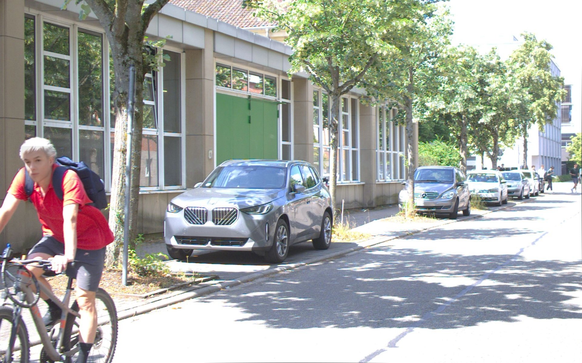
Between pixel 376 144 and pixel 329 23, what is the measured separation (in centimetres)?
1643

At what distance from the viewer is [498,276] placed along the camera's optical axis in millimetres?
14558

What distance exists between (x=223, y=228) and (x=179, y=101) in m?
7.86

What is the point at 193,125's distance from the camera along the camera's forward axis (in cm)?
2310

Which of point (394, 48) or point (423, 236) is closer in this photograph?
point (394, 48)

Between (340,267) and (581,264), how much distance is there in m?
3.79

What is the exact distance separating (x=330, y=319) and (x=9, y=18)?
7.99 metres

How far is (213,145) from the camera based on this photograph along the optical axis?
75.7 ft

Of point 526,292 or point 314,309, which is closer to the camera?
point 314,309

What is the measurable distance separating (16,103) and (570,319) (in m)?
9.21

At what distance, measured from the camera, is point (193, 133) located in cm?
2310

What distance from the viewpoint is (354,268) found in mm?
16222

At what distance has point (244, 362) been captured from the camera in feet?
27.1

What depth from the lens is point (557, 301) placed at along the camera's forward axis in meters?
11.9

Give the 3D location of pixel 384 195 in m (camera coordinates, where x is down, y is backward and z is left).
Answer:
(0.63, -37.87, -3.47)

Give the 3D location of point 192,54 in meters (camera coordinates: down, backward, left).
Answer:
(-2.73, -23.08, 2.14)

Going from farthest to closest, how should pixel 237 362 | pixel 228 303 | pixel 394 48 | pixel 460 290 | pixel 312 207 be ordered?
pixel 394 48, pixel 312 207, pixel 460 290, pixel 228 303, pixel 237 362

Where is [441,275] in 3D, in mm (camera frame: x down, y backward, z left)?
(1385, -14739, -2168)

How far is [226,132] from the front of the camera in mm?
25003

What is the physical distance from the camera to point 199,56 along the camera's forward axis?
23.1 meters

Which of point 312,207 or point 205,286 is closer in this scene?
point 205,286

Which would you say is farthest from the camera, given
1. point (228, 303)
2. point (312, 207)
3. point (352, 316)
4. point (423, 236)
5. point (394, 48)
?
point (423, 236)

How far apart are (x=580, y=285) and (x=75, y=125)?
9292mm
